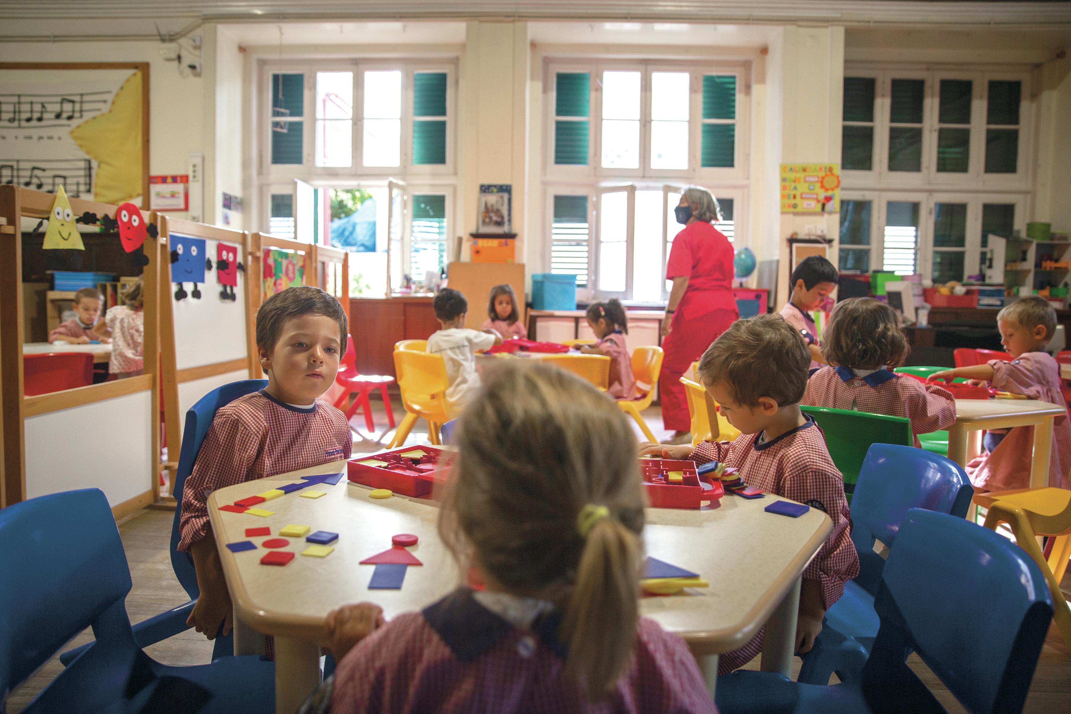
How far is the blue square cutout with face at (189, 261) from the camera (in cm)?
321.5
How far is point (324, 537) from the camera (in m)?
0.98
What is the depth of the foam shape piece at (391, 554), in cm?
90.9
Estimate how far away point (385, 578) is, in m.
0.85
